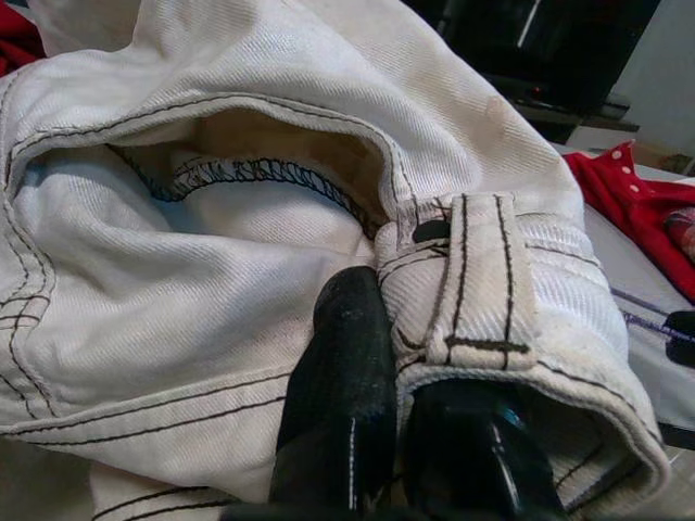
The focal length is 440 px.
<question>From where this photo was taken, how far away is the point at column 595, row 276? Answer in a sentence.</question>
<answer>It's 84 millimeters away.</answer>
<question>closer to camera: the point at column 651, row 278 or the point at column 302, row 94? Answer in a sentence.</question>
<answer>The point at column 302, row 94 is in front.</answer>
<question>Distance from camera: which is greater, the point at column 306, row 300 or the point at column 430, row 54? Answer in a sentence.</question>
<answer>The point at column 430, row 54 is the farther one.</answer>
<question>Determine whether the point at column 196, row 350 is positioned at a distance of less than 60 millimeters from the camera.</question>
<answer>no</answer>
